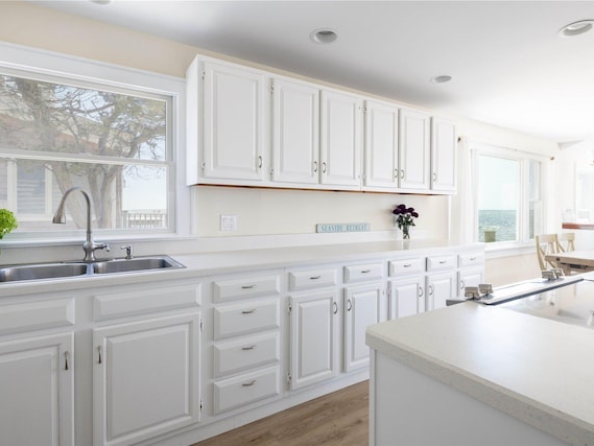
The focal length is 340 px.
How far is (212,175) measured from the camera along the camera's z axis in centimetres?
224

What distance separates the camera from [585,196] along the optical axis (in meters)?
6.55

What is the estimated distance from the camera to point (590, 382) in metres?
0.61

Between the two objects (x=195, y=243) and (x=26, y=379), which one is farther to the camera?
(x=195, y=243)

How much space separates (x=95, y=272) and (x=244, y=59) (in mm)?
1858

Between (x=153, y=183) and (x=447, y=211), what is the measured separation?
3.22 metres

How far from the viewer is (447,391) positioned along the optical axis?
70 cm

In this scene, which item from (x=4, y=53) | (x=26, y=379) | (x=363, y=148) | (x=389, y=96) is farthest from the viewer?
(x=389, y=96)

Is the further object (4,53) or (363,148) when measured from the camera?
(363,148)

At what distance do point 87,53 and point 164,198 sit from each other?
0.99 meters

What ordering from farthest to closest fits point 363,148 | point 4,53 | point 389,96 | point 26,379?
point 389,96 > point 363,148 > point 4,53 > point 26,379

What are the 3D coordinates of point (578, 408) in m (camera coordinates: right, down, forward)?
(0.44, 0.29, 0.53)

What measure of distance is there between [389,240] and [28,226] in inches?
114

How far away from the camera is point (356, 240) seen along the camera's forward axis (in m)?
3.27

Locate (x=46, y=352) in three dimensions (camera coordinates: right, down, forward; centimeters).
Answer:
(-108, 56, 149)

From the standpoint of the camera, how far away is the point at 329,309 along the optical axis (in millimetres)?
2307

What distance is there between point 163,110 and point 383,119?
1.80 metres

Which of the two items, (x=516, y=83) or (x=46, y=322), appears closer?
(x=46, y=322)

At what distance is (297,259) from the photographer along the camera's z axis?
2.18m

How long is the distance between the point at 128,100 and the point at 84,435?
1941mm

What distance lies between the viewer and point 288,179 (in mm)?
2532

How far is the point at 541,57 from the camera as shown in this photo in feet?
8.49

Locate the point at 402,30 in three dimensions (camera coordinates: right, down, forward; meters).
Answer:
(0.69, -1.25, 2.23)
